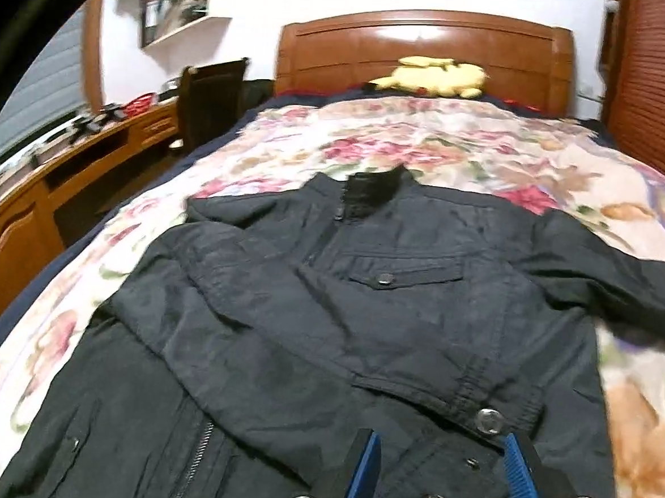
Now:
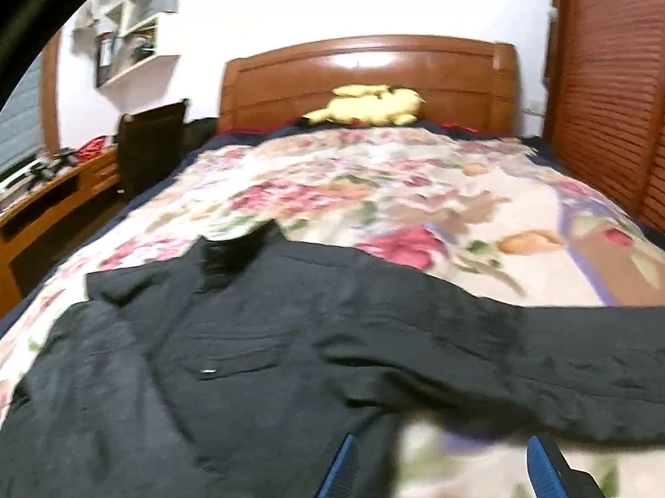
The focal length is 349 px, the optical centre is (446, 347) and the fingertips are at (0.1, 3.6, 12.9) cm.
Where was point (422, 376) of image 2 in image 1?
[612, 288]
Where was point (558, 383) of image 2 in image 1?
out of view
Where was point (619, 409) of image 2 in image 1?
out of view
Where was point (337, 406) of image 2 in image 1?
[546, 307]
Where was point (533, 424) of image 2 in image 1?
out of view
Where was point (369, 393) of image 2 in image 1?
[577, 296]
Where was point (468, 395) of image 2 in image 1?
[635, 311]
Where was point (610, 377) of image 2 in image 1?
out of view
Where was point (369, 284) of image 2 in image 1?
[530, 221]
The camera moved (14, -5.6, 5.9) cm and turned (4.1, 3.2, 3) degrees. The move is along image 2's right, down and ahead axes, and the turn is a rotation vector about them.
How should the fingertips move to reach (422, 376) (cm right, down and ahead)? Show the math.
Same point in image 1: (612, 288)
Lens distortion: too large to triangulate
Depth by eye ≈ 24.7 cm
Right of the camera = (x − centre x) × depth ÷ focal length = (422 − 446) × 24.7 ÷ 349 = -1.7 cm
Down from the camera = (y − centre y) × depth ÷ focal length = (376 − 347) × 24.7 ÷ 349 = 2.1 cm
Offset = (right, down, depth) − fingertips = (-1.7, 2.1, 24.7) − (0.1, 3.6, 12.9) = (-1.8, -1.5, 11.8) cm
Between the fingers? no
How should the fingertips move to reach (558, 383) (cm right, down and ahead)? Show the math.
Same point in image 1: out of view, so can't triangulate
Depth by eye ≈ 26.0 cm
Right of the camera ≈ 8.7 cm
Down from the camera ≈ 2.8 cm
Offset = (right, down, depth) − fingertips = (8.7, 2.8, 26.0) − (0.1, 3.6, 12.9) = (8.6, -0.8, 13.1) cm
Between the fingers? no
